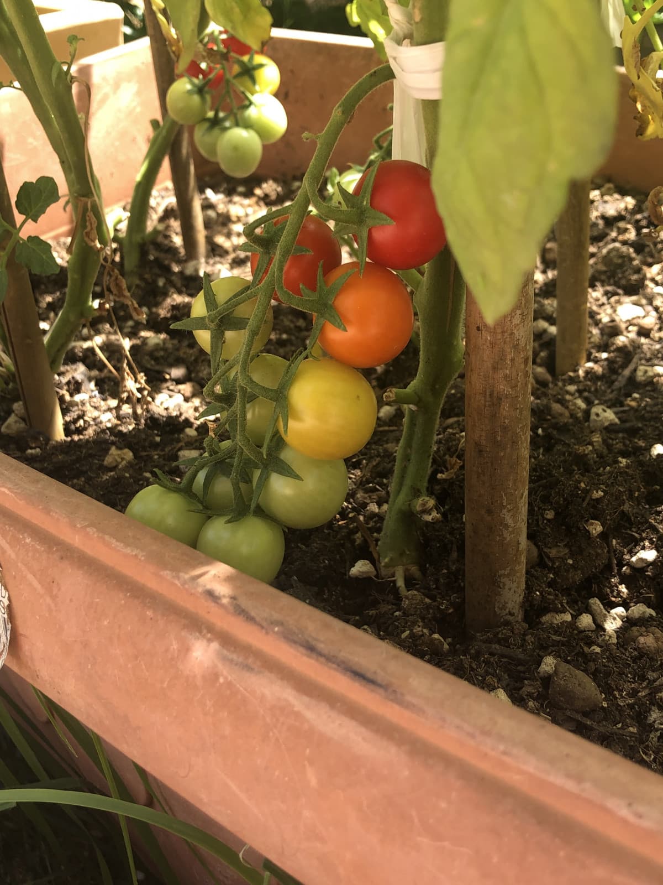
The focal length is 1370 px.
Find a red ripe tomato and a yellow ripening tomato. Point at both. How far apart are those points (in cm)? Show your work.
Red ripe tomato: pixel (406, 214), depth ≈ 38.0 cm
Yellow ripening tomato: pixel (329, 410), depth ≈ 39.2 cm
Difference across the image ≈ 5.8 cm
Depth difference = 39.2 - 38.0 = 1.2 cm
Total distance = sqrt(difference across the image^2 + depth difference^2) = sqrt(5.8^2 + 1.2^2) = 5.9 cm
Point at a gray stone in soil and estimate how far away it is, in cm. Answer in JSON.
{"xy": [573, 690], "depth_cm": 42.8}
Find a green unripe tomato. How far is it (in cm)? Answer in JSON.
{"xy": [304, 491], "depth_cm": 41.7}
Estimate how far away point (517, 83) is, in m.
0.255
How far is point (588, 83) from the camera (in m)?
0.252
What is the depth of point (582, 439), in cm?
55.2
